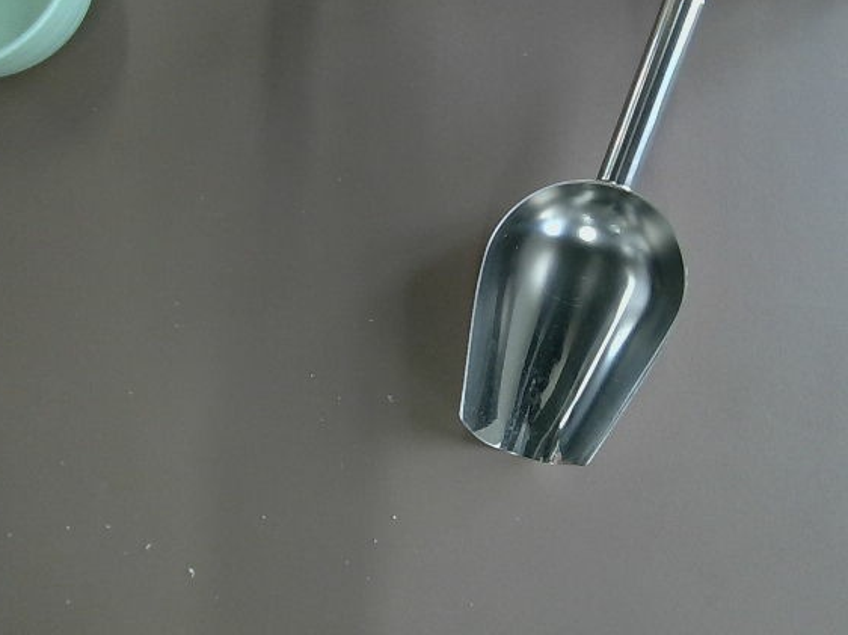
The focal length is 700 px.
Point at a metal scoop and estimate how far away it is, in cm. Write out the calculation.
Pixel: (575, 320)
Endpoints: (536, 190), (683, 263)
Span in the image = √((683 - 536)² + (263 - 190)²) = 164 px
Physical span ≈ 7.7 cm
Depth = focal length · physical span / span in the image = 700 · 7.7 / 164 = 32.9 cm
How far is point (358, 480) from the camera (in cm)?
37.0
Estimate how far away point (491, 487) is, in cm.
36.8
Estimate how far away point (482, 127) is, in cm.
37.2
